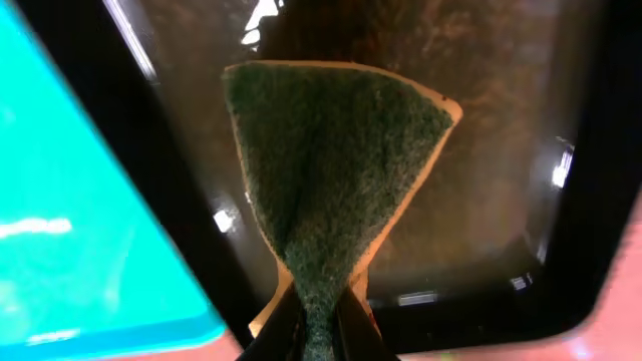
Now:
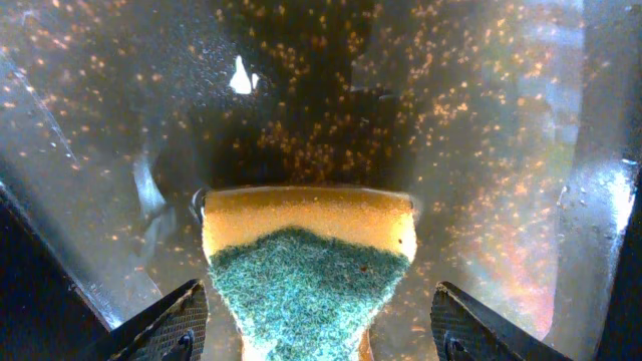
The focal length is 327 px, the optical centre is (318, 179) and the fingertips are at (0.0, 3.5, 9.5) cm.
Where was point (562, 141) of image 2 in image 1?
[536, 62]
